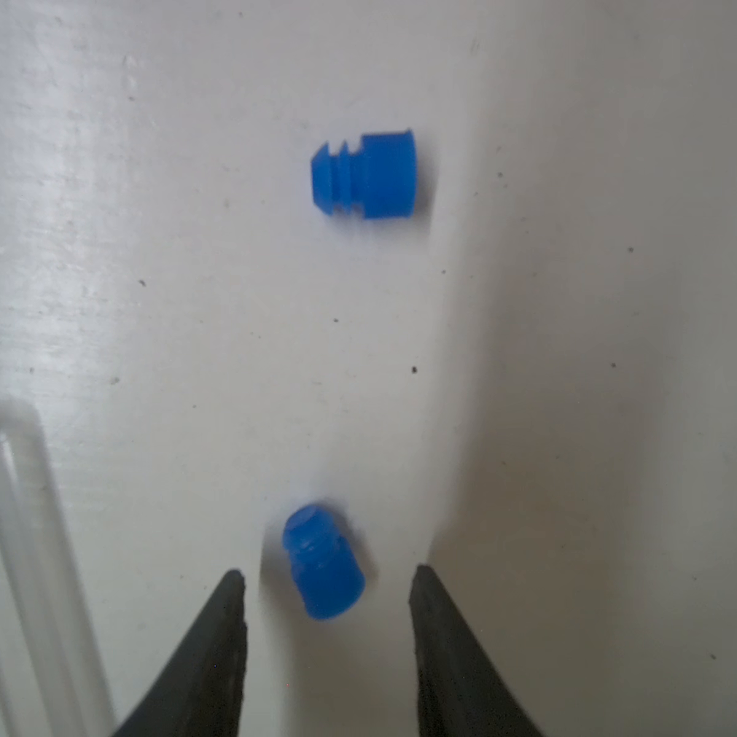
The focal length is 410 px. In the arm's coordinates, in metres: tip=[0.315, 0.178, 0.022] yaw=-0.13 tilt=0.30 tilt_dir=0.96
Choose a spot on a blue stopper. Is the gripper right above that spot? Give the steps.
Blue stopper: pixel (322, 565)
Spot straight below the gripper: (317, 576)
Gap right in the picture ≈ 0.002 m
Gap up in the picture ≈ 0.002 m
Picture right, in the arm's axes = (cos(yaw), sin(yaw)) = (cos(-0.13), sin(-0.13)) = (0.992, -0.130)
Picture up, in the arm's axes = (-sin(yaw), cos(yaw)) = (0.130, 0.992)
Move = gap right * picture right + gap up * picture up = 0.002 * (0.992, -0.130) + 0.002 * (0.130, 0.992) = (0.002, 0.002) m
Goal = tip + move = (0.315, 0.178) + (0.002, 0.002) = (0.317, 0.180) m
Length of the move = sqrt(0.002^2 + 0.002^2) = 0.003 m
Lined up (within 0.02 m)? 0.003 < 0.02, so yes
